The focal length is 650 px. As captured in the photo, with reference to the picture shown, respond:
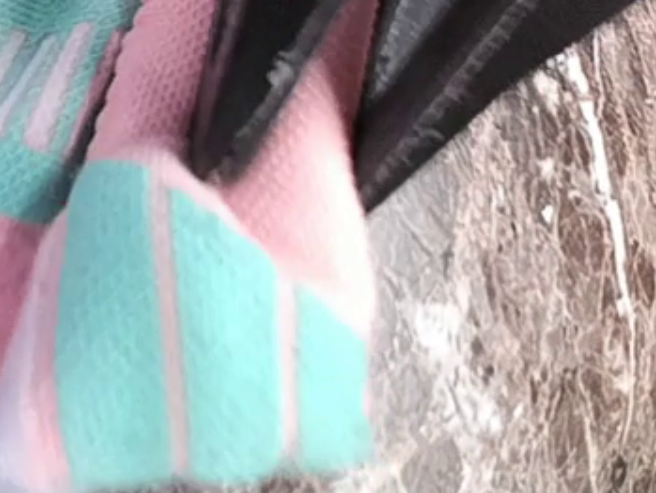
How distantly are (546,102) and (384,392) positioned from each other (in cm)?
8.3

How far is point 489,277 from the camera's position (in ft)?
0.476

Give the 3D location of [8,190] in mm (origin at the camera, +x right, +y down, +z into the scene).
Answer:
(-47, -8, 86)

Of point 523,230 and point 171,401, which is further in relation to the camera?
point 523,230

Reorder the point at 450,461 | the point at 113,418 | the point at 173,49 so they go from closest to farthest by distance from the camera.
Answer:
the point at 113,418, the point at 173,49, the point at 450,461

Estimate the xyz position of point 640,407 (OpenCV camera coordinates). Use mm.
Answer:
(92, 45, 170)

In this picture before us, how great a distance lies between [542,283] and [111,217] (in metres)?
0.112

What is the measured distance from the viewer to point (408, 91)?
0.079m

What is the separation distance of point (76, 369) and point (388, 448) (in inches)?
3.34

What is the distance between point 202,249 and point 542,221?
104mm

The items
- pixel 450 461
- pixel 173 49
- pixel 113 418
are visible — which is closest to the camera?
pixel 113 418

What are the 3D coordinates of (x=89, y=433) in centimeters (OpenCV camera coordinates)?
(-2.5, 2.0, 6.2)

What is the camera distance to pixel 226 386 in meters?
0.070

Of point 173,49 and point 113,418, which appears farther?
point 173,49

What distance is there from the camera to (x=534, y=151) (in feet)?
0.502

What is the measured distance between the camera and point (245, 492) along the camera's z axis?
0.118 meters

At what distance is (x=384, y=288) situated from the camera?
13.3 cm

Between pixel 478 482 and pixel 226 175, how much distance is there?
0.101 metres

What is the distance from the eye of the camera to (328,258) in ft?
0.269

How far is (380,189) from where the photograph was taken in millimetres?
87

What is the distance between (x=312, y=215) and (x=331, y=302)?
0.011 metres

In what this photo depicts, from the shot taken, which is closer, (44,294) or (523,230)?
(44,294)

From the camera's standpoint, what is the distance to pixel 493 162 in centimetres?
14.7
